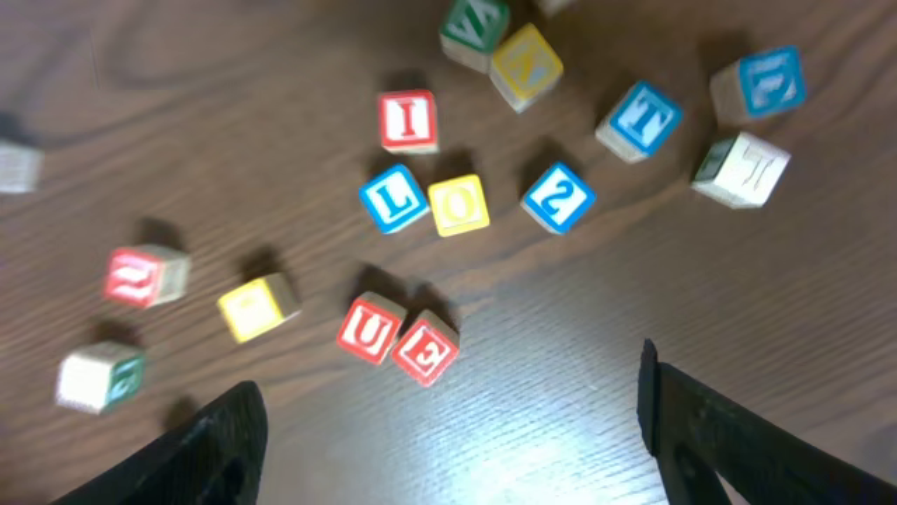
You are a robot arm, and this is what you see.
Prompt: Sweeping your eyes across the image from left to right, which do you reach first, the cube at [736, 177] or the wooden block at [101, 371]?
Response: the wooden block

Prompt: Suppose an object were set at the exact midpoint of the cube at [736, 177] and the wooden block at [101, 371]. Would it show up right of the cube at [736, 177] in the image?
Response: no

Prompt: If this photo were rotated 180 degrees, which would then sit nearer the bottom edge, the cube at [736, 177] or the wooden block at [101, 371]?
Response: the cube

